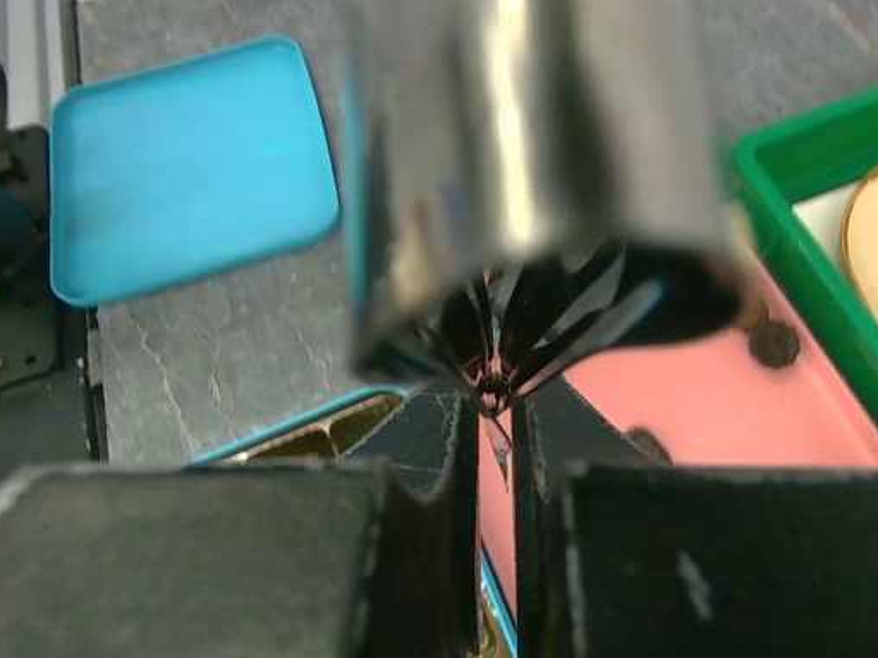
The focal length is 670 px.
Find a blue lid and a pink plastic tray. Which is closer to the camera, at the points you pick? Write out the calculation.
Blue lid: at (191, 169), depth ≈ 47.0 cm
Pink plastic tray: at (719, 409), depth ≈ 38.4 cm
Comparison: 38.4 < 47.0
Closer to the camera: pink plastic tray
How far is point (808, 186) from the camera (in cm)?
44.7
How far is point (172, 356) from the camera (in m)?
0.41
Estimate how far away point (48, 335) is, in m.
0.40
